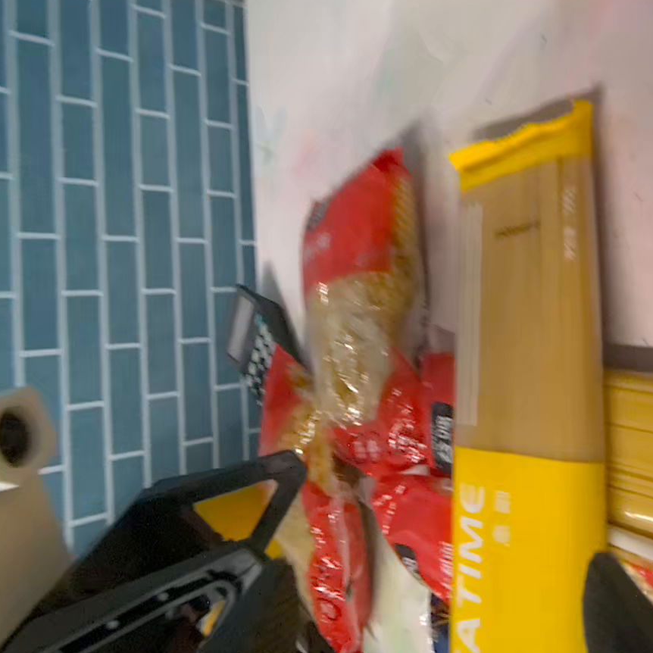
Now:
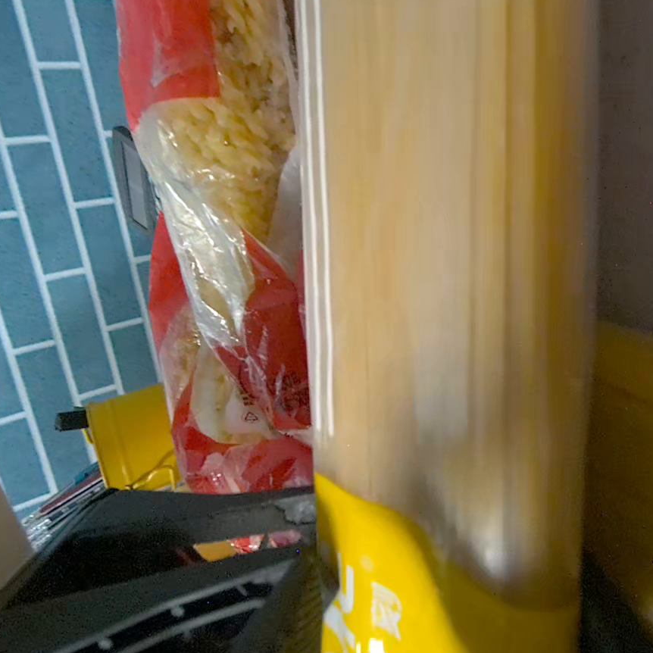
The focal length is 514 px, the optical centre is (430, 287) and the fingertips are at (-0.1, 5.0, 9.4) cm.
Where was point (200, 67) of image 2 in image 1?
[383, 257]
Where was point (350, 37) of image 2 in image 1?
[493, 260]
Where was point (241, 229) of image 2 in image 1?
[389, 341]
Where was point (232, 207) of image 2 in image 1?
[385, 329]
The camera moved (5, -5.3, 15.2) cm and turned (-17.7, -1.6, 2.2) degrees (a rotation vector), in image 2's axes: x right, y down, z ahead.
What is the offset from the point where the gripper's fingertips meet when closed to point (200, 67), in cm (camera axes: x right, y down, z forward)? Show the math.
Match in image 1: (383, 257)
Lens distortion: small
Without the rotation = (383, 257) rotated by (17.7, 1.6, -2.2) degrees = (390, 91)
Disparity in x = 390 − 200 = 190 px
Pixels from centre = 390 − 430 = -40 px
Depth = (focal length × move right − pixels from centre × move ahead) ÷ disparity = (514 × 5 − (-40) × 15.2) ÷ 190 = (2570 − (-608)) ÷ 190 = 3178 ÷ 190 = 16.7 cm
Right of the camera ≈ -7.5 cm
Down from the camera ≈ -6.7 cm
From the fingertips = (right, down, depth) − fingertips = (-7.5, -6.7, 16.7) − (-0.1, 5.0, 9.4) = (-7.4, -11.7, 7.3) cm
Between the fingers? no
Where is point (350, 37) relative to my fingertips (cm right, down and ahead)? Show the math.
Match in image 1: (493, 260)
Lens distortion: small
Without the rotation = (493, 260) rotated by (17.7, 1.6, -2.2) degrees = (508, 89)
Disparity in x = 508 − 350 = 158 px
Pixels from centre = 508 − 430 = 78 px
Depth = (focal length × move right − pixels from centre × move ahead) ÷ disparity = (514 × 5 − 78 × 15.2) ÷ 158 = (2570 − 1185.6) ÷ 158 = 1384.4 ÷ 158 = 8.8 cm
Right of the camera ≈ -1.4 cm
Down from the camera ≈ -4.0 cm
From the fingertips = (right, down, depth) − fingertips = (-1.4, -4.0, 8.8) − (-0.1, 5.0, 9.4) = (-1.3, -9.0, -0.6) cm
Between the fingers? no
